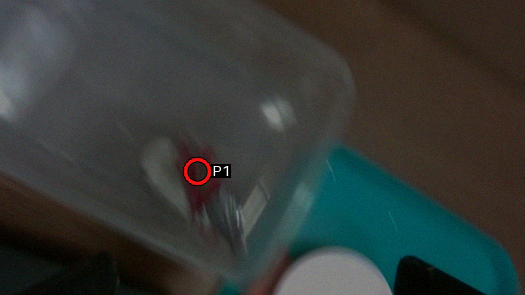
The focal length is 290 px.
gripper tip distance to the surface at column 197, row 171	213 millimeters.
